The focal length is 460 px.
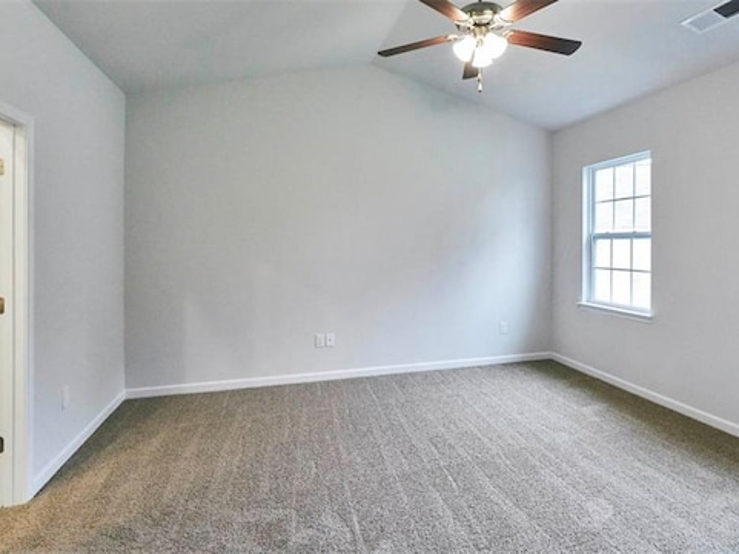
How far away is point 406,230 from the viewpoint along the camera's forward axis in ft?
14.9

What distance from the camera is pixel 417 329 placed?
4.61m

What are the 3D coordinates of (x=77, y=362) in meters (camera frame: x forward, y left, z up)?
(3.11, 1.82, -0.54)

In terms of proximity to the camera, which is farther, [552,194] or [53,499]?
[552,194]

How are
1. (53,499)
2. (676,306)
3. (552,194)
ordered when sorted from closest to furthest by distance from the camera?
(53,499) → (676,306) → (552,194)

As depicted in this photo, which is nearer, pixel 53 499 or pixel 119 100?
pixel 53 499

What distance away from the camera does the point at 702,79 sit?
2986 millimetres

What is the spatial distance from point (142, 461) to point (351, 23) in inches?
128

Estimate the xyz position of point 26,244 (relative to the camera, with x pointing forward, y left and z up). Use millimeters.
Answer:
(2436, 1660, 158)

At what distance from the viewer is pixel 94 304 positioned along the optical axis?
133 inches

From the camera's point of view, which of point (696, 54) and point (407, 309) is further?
point (407, 309)

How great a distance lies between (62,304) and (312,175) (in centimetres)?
223

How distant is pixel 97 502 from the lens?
244 centimetres

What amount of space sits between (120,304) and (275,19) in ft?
8.28

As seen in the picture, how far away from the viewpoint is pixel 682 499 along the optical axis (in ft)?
7.03

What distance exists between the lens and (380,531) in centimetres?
206

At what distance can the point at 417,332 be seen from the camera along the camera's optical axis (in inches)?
181

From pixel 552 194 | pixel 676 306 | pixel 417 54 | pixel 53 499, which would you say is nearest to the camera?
pixel 53 499

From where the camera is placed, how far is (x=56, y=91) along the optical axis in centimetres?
278

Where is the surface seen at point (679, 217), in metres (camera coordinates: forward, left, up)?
(3.24, -2.33, 0.45)

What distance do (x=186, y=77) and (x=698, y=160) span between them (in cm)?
395

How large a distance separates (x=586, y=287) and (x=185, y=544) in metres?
3.91

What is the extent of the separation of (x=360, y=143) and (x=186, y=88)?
1.53m
